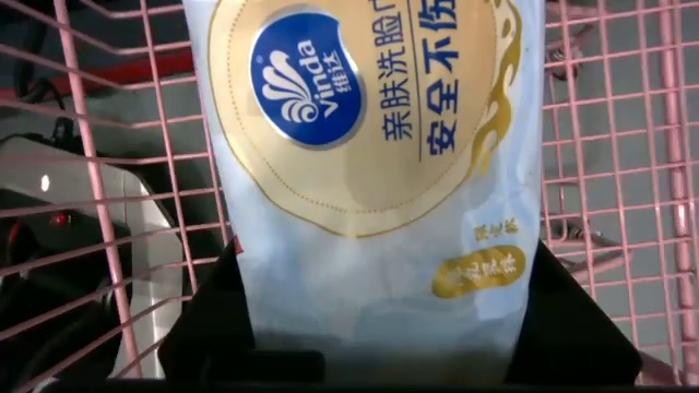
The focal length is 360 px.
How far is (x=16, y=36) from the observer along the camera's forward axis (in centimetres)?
75.2

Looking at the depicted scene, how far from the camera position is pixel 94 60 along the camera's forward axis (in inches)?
29.92

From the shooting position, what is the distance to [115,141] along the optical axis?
0.833 meters

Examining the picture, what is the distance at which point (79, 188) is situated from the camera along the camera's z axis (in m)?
0.627

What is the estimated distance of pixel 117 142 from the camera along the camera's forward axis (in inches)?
32.78

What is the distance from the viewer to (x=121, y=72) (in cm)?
75.6
